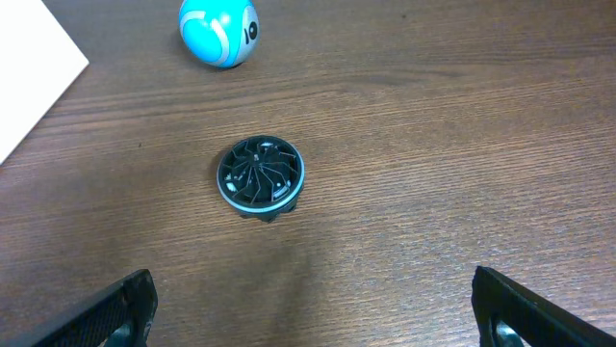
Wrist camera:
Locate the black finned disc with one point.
(261,178)
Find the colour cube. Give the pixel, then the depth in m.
I don't see a colour cube.
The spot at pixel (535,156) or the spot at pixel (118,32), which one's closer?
The spot at pixel (535,156).
